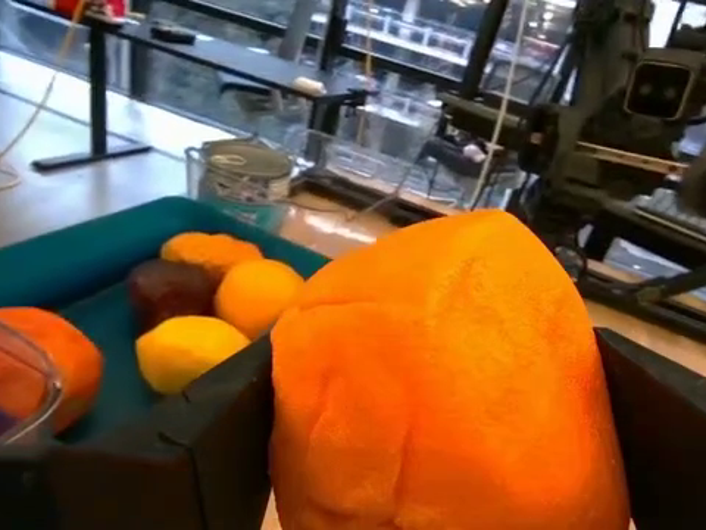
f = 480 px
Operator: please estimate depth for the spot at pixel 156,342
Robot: Depth: 31.2 centimeters.
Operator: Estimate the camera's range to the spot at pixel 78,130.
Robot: I'd say 319.0 centimeters.
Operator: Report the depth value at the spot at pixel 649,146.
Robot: It's about 39.1 centimeters away.
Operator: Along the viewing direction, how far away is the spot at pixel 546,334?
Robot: Approximately 8.2 centimeters.
